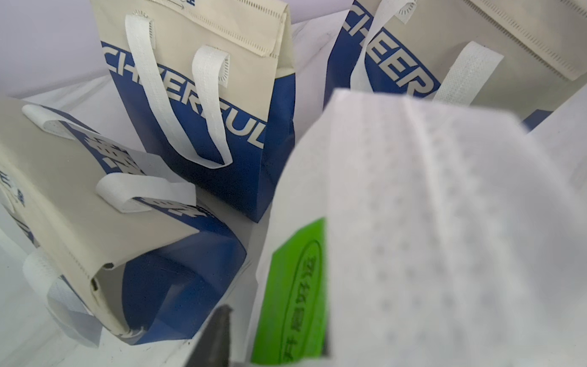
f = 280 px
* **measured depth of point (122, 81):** 28.6 cm.
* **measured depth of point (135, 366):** 32.7 cm.
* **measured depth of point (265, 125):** 24.0 cm.
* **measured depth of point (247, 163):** 28.3 cm.
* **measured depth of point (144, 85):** 25.5 cm.
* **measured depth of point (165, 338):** 30.6 cm.
